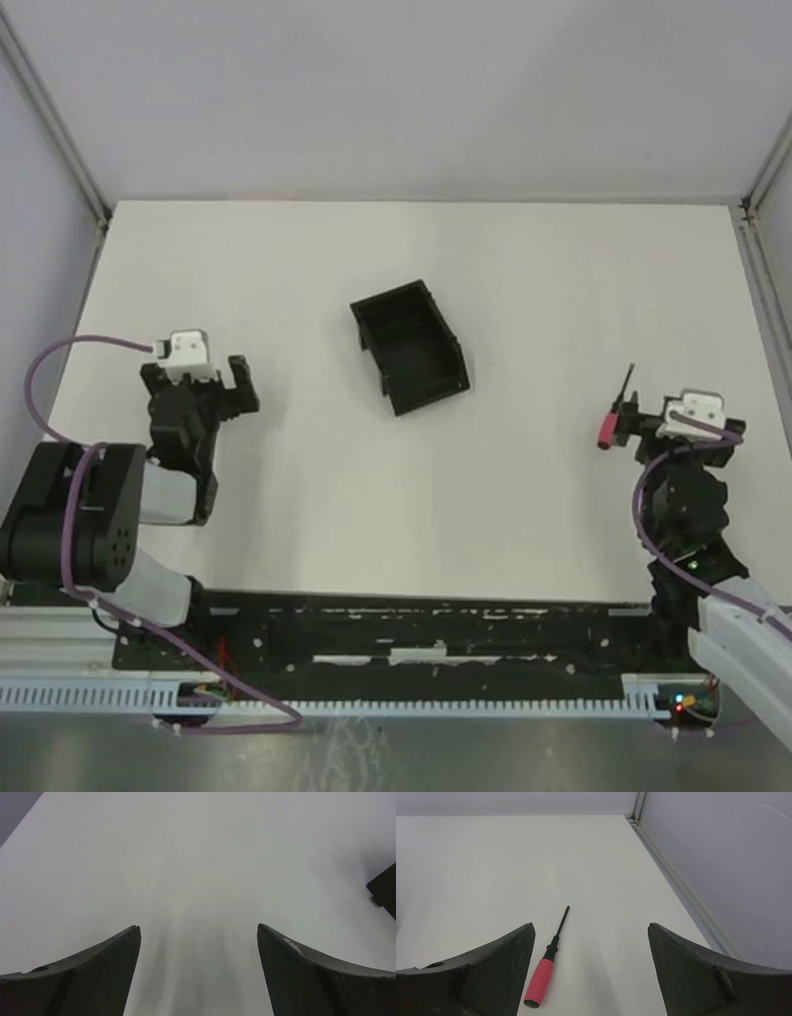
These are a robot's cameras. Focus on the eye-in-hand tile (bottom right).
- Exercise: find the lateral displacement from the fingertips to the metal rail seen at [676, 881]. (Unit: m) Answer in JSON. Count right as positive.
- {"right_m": 0.184}
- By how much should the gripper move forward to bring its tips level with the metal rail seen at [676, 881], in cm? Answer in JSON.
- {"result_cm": 24.0}
